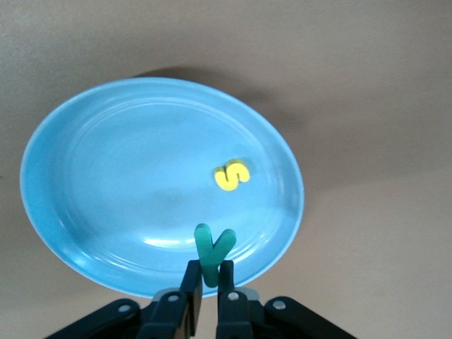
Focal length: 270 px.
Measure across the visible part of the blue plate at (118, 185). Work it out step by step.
Actual size ≈ 18.8 cm
Opposite edges: (24, 203), (297, 166)
Size in the image = √((297 − 24)² + (203 − 166)²) = 275 px
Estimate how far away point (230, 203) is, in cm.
22.1
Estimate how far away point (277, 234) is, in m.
0.224
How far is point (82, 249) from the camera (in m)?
0.225
